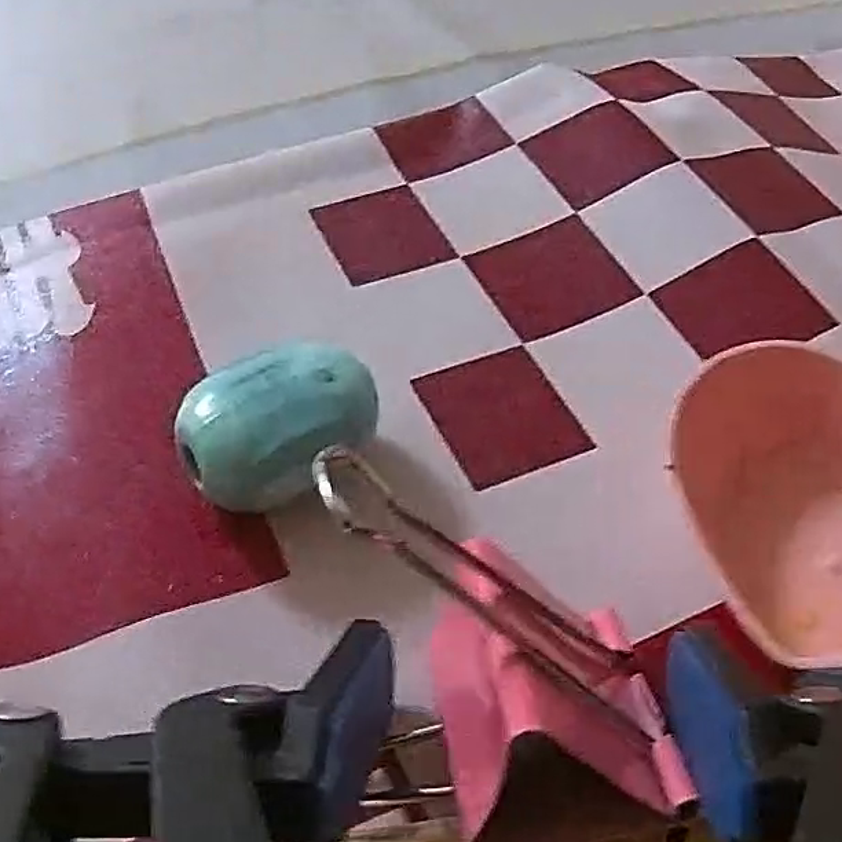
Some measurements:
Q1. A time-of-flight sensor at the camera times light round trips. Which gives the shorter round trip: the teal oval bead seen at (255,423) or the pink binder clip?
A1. The pink binder clip.

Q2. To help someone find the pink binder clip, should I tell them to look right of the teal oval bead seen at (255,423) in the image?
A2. Yes.

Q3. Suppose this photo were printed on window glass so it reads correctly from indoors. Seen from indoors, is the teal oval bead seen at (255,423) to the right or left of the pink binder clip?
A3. Left.

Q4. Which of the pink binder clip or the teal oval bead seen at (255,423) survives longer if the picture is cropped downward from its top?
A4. The pink binder clip.

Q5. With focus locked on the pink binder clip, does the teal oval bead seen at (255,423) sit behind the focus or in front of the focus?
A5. Behind the focus.

